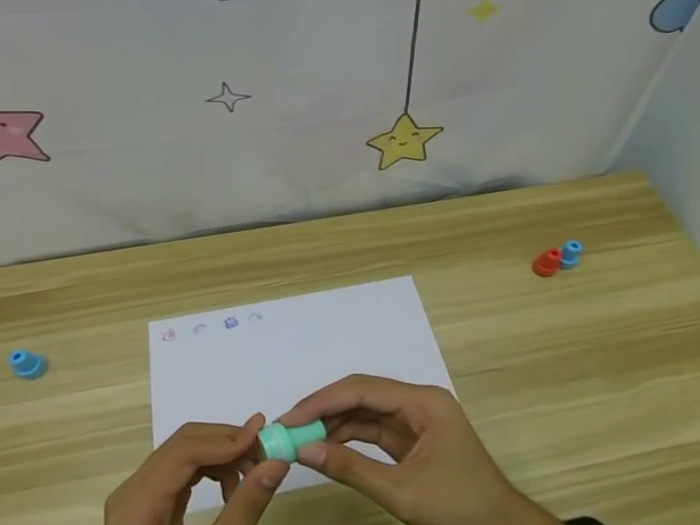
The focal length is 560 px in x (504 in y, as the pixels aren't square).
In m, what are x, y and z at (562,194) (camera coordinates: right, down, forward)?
(0.267, -0.097, 0.707)

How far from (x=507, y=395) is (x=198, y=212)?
397 millimetres

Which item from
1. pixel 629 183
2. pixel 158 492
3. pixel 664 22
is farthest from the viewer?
pixel 629 183

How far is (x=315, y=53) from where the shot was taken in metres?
0.491

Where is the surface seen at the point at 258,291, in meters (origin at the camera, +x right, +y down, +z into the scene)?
(-0.102, 0.035, 0.625)

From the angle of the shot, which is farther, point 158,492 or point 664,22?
point 664,22

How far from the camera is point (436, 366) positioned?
0.584m

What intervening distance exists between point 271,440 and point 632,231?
55.1 centimetres

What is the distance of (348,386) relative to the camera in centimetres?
34.4

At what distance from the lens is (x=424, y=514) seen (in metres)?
0.315

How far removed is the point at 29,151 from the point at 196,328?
0.257 m

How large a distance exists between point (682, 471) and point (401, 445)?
31.9 cm

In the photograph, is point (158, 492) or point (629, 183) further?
point (629, 183)

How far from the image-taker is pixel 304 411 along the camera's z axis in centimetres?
33.5

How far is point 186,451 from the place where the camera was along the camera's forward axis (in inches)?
11.94

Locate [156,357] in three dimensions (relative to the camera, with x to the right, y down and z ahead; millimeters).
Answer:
(-202, 110, 583)

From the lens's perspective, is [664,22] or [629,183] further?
[629,183]

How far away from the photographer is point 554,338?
60.8 cm

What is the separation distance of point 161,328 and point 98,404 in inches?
3.90

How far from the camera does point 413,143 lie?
2.066 feet

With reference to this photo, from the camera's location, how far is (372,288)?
633mm

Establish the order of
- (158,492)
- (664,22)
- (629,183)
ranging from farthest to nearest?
1. (629,183)
2. (664,22)
3. (158,492)

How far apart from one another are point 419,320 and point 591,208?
28.0 cm
